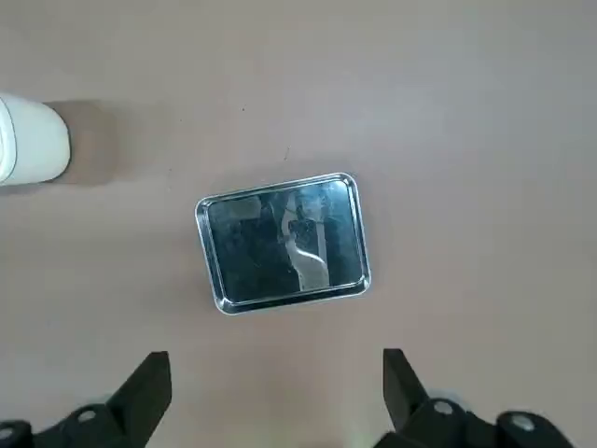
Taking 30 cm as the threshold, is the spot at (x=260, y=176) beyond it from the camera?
yes
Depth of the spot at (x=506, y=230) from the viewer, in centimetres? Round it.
59
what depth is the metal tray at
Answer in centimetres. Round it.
60
